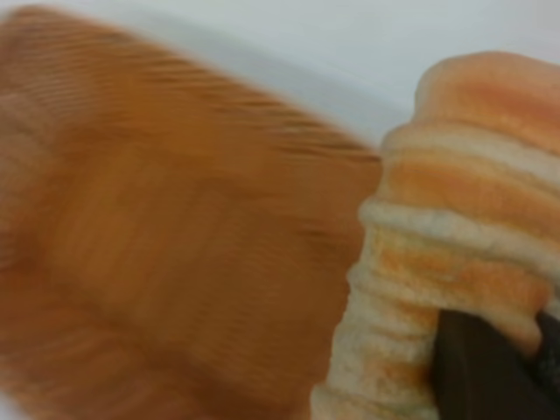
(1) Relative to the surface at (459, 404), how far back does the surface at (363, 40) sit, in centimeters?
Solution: 26.0 centimetres.
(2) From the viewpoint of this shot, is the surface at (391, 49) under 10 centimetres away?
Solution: No.
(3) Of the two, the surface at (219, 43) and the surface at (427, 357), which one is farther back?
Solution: The surface at (219, 43).
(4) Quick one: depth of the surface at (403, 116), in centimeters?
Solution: 32.6 centimetres.
